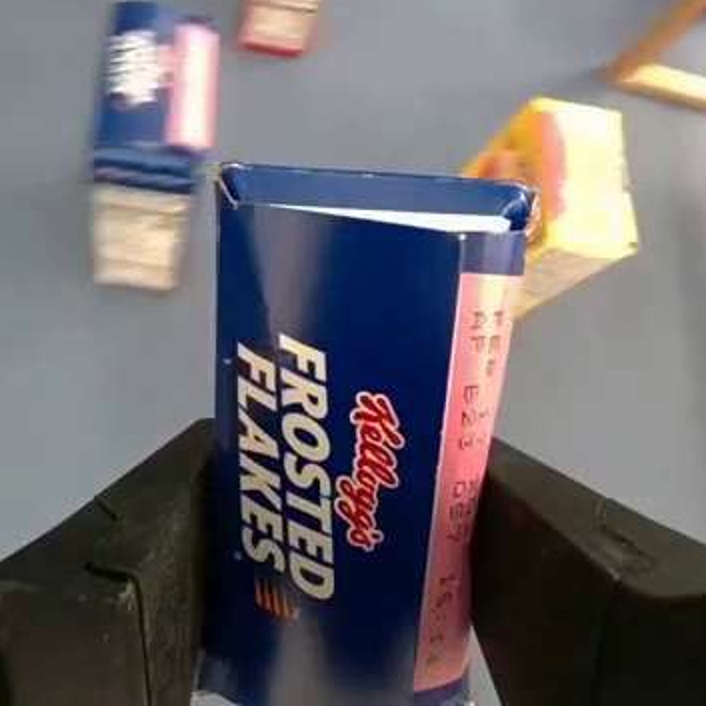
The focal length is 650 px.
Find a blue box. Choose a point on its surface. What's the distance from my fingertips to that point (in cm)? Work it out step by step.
Where the fingertips would meet: pixel (344, 459), depth ≈ 10.9 cm
Blue box: pixel (159, 83), depth ≈ 24.6 cm
Forward = object depth − fingertip depth = 24.6 − 10.9 = 13.7 cm
Right of the fingertips ≈ -5.7 cm
Down from the fingertips ≈ -11.9 cm
Distance = √(forward² + right² + down²) = √(13.7² + (-5.7)² + (-11.9)²) = 19.0 cm
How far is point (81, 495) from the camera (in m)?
0.315
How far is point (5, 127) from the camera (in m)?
0.364
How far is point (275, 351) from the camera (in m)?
0.076
